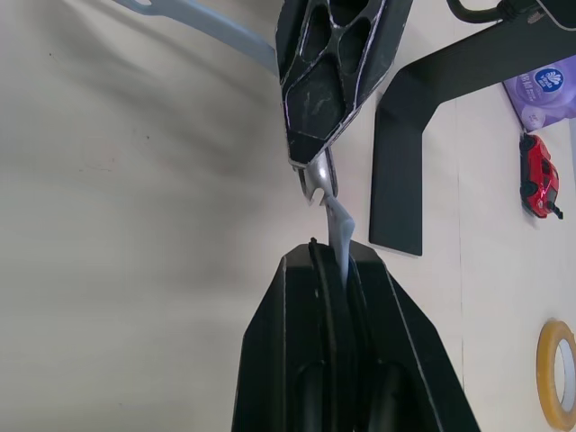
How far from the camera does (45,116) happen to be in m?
0.12

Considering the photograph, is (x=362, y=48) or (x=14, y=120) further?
(x=14, y=120)

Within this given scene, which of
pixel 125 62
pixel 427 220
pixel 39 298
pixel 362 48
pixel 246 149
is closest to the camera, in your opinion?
pixel 362 48

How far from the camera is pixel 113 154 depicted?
5.05 inches

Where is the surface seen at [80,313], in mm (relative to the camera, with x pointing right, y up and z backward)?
(-69, -34, -116)

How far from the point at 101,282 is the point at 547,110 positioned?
0.48 m

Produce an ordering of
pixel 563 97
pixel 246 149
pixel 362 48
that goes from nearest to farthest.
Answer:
pixel 362 48, pixel 246 149, pixel 563 97

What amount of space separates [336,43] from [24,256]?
0.11 m

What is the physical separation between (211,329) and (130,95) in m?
0.10

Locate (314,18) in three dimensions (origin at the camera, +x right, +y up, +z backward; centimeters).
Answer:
(0.6, 4.3, -7.7)

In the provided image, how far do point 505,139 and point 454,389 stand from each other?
0.41 m

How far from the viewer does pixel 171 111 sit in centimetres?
14.4

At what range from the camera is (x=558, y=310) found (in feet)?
1.40

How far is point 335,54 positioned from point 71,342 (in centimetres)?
11.7

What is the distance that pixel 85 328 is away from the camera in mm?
116

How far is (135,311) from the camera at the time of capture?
126 millimetres

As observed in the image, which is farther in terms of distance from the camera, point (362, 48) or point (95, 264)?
point (95, 264)

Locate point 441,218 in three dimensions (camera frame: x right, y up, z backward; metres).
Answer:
(0.120, -0.004, -0.274)

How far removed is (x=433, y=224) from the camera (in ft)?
0.87

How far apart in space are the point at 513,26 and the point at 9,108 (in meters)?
0.22

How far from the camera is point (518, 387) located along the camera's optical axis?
0.33 meters

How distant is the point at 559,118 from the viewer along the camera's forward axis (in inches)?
15.69
